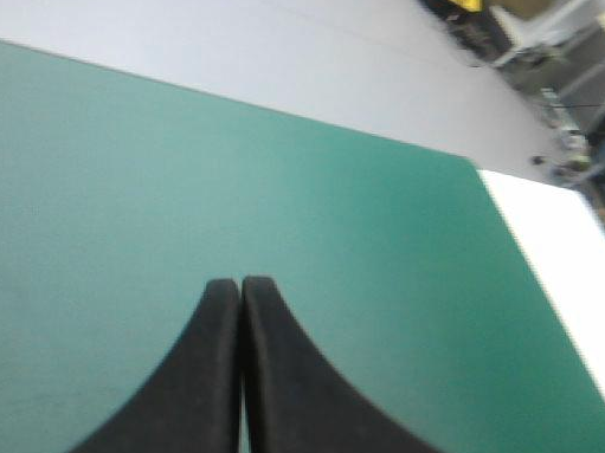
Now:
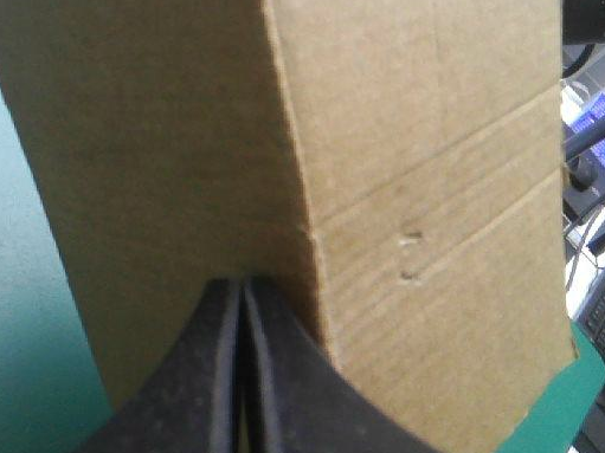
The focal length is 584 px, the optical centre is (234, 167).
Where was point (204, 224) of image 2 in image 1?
out of view
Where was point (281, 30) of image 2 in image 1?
out of view
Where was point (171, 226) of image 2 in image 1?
out of view
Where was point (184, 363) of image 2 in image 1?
on the gripper
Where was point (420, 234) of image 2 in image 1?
out of view
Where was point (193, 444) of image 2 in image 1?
on the gripper
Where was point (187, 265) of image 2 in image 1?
out of view
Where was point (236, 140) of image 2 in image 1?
out of view
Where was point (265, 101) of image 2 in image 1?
out of view
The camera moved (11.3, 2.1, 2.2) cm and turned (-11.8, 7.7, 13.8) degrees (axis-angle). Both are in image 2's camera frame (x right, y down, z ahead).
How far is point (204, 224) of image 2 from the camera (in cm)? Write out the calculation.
Same point in image 1: out of view, so can't triangulate
Depth by eye ≈ 12.7 cm
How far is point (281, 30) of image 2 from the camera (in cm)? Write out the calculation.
Same point in image 1: out of view, so can't triangulate
Depth by eye ≈ 10.2 cm
